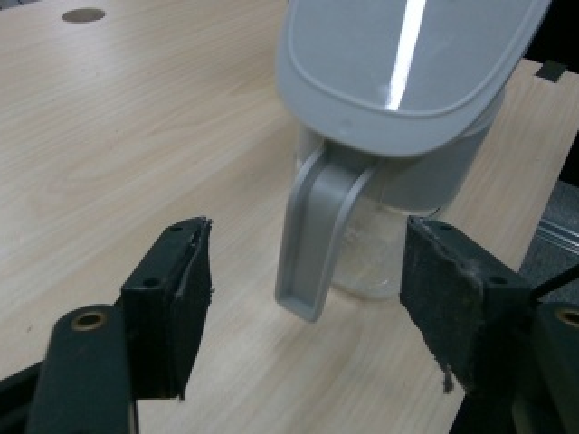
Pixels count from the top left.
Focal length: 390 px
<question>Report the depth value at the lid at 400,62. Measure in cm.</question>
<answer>13.9 cm.</answer>
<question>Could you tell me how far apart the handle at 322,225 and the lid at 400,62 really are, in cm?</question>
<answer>6.4 cm.</answer>
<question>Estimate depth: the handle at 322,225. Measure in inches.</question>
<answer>5.7 in.</answer>
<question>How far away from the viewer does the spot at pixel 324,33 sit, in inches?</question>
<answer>5.9 in.</answer>
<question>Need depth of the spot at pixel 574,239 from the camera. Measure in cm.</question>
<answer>117.7 cm.</answer>
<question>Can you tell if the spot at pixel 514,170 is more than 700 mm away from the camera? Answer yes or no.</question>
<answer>No.</answer>
